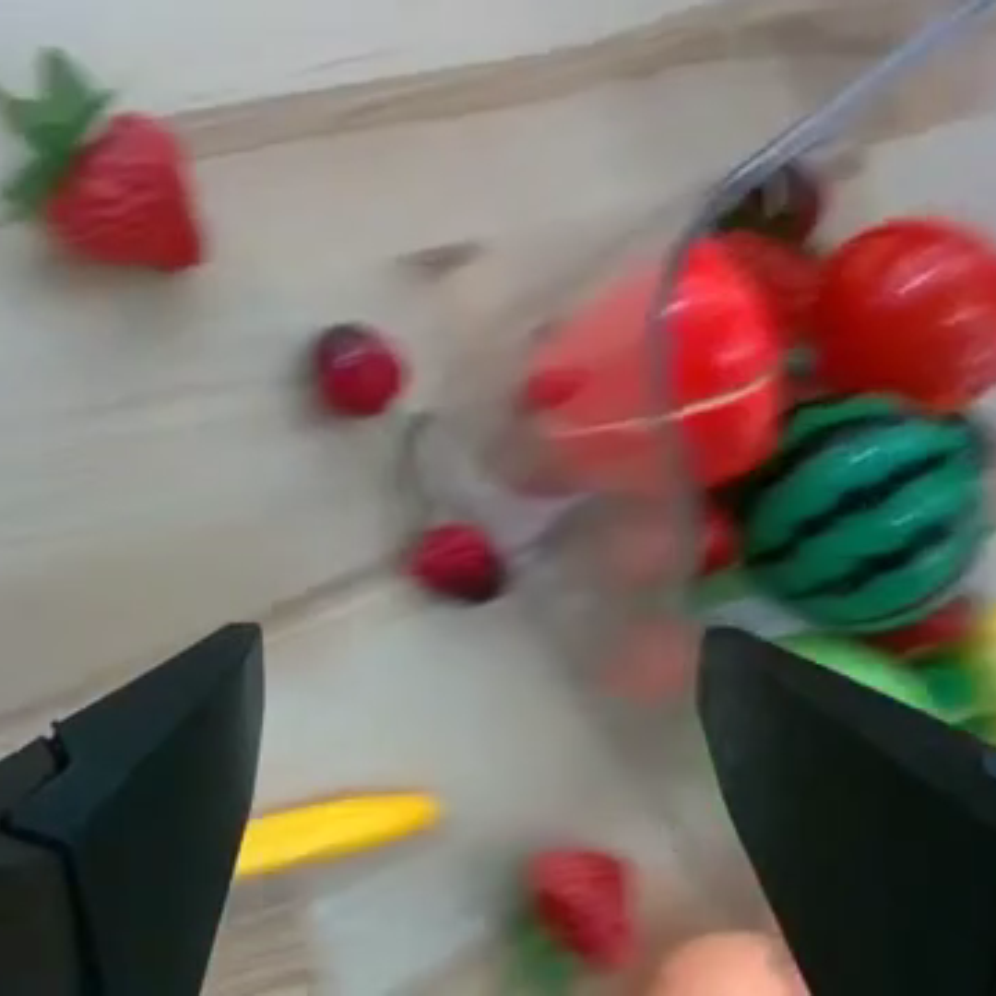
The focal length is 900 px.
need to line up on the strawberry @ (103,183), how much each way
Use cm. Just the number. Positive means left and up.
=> (7.0, 5.5)
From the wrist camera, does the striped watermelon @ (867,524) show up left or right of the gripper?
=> right
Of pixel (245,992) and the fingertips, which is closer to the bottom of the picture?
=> pixel (245,992)
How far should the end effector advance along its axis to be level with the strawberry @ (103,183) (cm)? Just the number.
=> 9.0
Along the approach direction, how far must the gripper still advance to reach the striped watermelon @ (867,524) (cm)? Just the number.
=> 9.7
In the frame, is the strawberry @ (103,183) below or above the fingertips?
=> above
